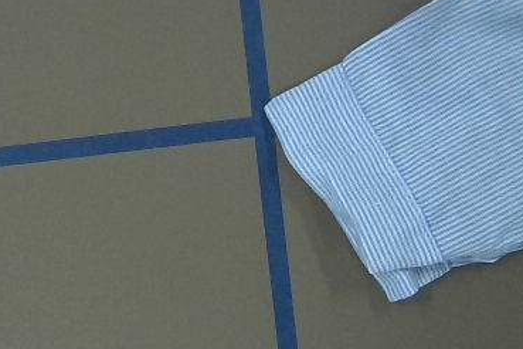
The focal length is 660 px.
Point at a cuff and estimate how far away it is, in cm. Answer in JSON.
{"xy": [328, 138], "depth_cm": 32.1}
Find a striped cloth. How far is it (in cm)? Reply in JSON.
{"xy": [493, 124], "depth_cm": 32.0}
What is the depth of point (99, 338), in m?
0.333
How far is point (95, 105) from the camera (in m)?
0.331
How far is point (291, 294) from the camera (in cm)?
32.9
